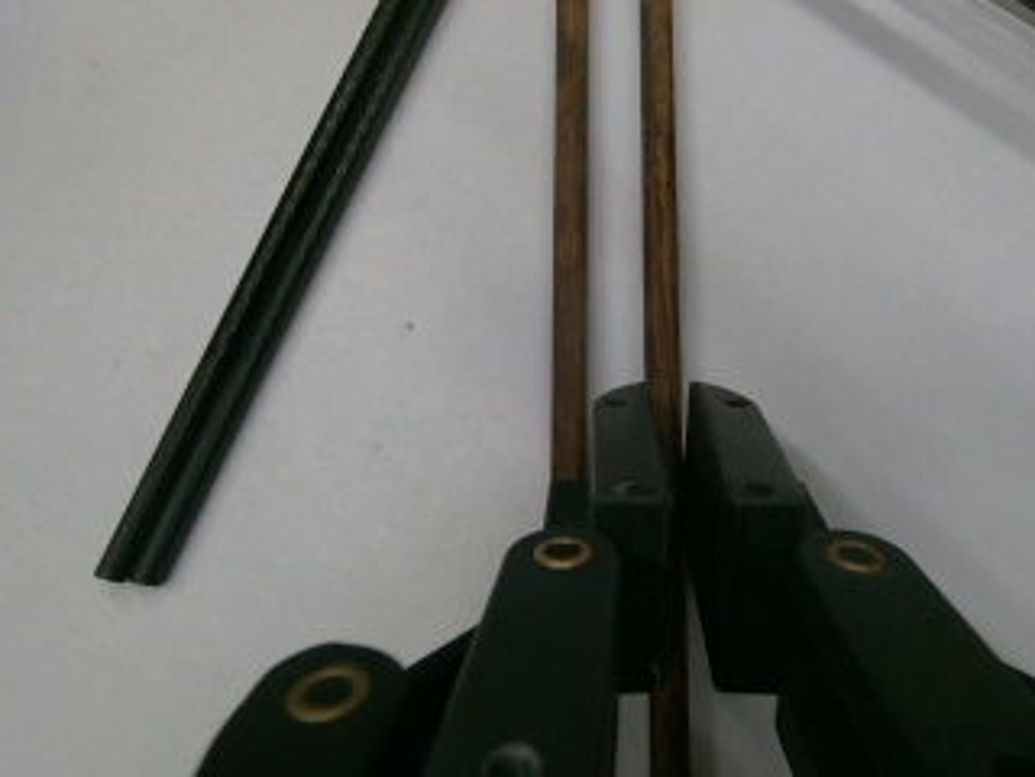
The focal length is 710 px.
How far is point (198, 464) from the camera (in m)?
0.109
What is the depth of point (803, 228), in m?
0.128
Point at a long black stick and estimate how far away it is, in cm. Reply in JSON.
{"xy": [185, 461], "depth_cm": 11.0}
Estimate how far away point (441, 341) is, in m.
0.118
